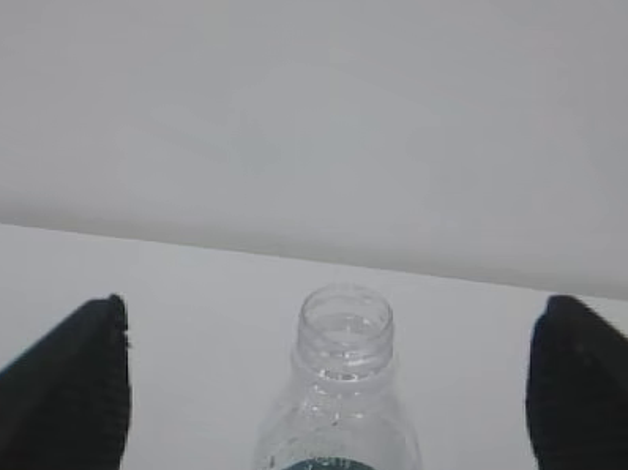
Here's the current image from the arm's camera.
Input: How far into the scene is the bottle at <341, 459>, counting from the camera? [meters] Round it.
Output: 0.25
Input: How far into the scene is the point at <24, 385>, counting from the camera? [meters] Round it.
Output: 0.10
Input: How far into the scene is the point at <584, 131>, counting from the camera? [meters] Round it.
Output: 0.47
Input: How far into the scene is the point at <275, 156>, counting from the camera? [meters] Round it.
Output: 0.51
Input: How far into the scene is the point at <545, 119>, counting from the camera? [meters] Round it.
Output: 0.46
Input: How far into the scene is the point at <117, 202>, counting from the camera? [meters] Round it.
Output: 0.55
